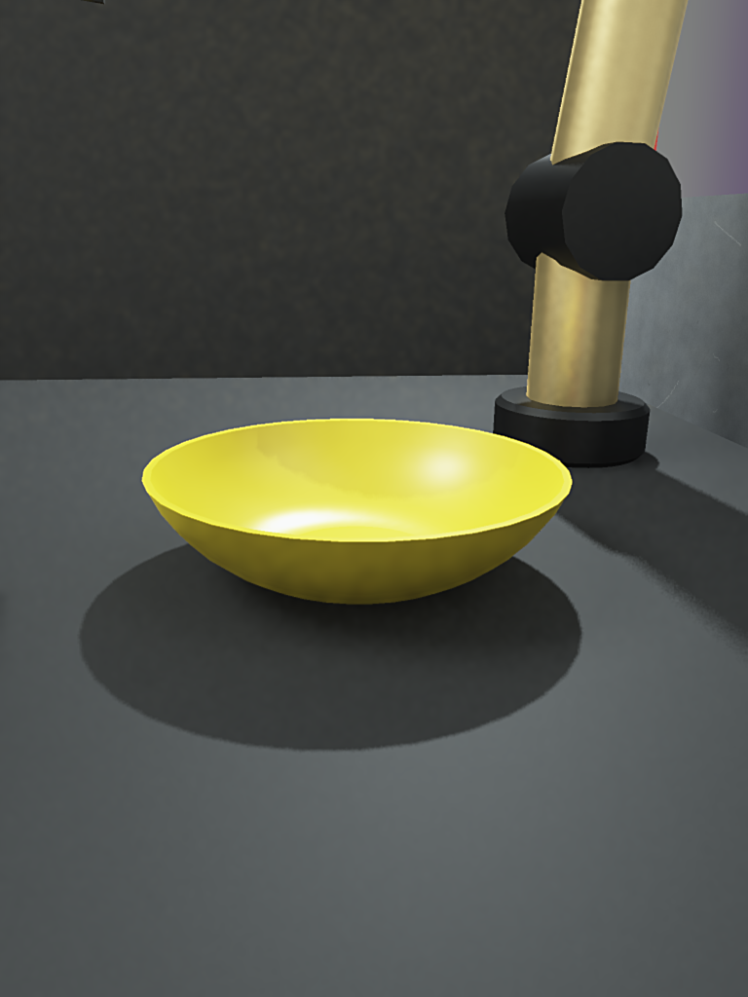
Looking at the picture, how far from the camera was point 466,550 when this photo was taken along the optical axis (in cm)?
27.7

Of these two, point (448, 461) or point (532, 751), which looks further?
point (448, 461)

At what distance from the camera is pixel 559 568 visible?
359 mm

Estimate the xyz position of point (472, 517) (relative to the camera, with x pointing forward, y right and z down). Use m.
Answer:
(0.382, 0.046, 0.009)

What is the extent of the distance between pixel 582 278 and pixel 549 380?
65 millimetres

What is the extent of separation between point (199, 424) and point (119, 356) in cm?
26.2

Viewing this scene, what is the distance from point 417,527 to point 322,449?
0.224 feet

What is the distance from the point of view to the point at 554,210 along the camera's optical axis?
1.537 ft

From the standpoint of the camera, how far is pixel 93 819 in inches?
8.01

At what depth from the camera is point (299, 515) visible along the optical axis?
398mm

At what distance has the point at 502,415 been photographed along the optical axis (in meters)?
0.532

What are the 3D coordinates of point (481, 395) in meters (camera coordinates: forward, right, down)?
(0.727, 0.096, -0.091)

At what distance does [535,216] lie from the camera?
49.4 cm

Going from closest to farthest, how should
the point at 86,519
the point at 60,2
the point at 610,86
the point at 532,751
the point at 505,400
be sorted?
the point at 532,751 < the point at 86,519 < the point at 610,86 < the point at 505,400 < the point at 60,2

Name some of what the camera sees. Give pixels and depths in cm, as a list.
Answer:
- bowl (356, 500): 41.0 cm

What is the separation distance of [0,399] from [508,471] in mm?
484

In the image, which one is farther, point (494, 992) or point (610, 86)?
point (610, 86)

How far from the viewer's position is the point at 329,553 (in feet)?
0.875
